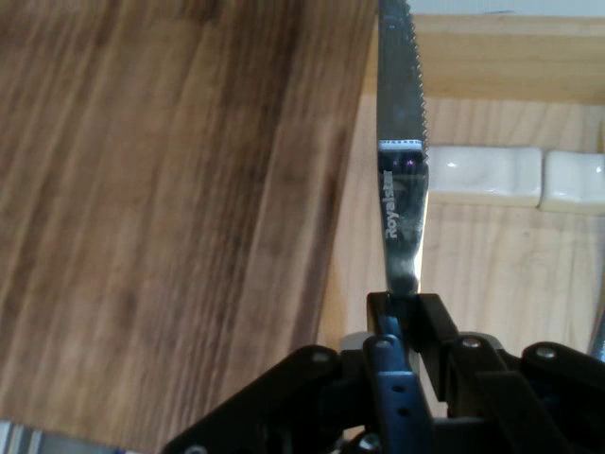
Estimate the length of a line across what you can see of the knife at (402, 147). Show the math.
Actual size: about 1.4 cm
Edge pixels: (377, 148), (425, 147)
Size in pixels = sqrt((425 - 377)^2 + (148 - 147)^2) = 48 px
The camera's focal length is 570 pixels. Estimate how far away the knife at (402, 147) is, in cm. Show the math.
Depth = focal length * actual size / size in pixels = 570 * 1.4 / 48 = 16.6 cm
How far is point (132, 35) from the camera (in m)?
0.437
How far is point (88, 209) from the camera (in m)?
0.400
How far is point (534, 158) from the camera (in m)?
0.436
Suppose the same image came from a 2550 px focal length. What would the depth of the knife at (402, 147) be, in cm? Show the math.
Depth = focal length * actual size / size in pixels = 2550 * 1.4 / 48 = 74.4 cm
